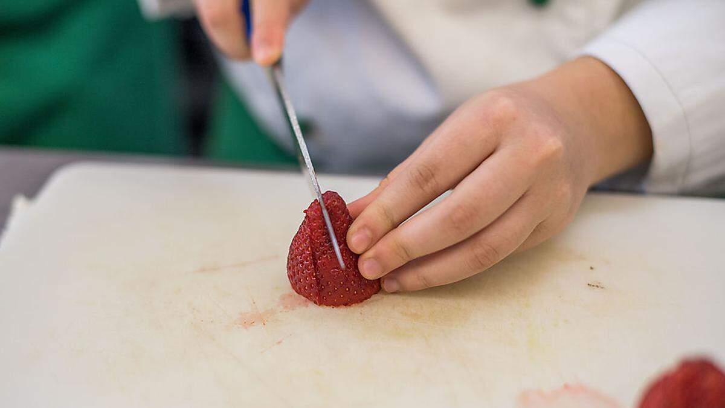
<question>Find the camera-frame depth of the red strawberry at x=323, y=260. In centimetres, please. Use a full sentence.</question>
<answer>From the viewpoint of this photo, the red strawberry at x=323, y=260 is 37.9 cm away.</answer>
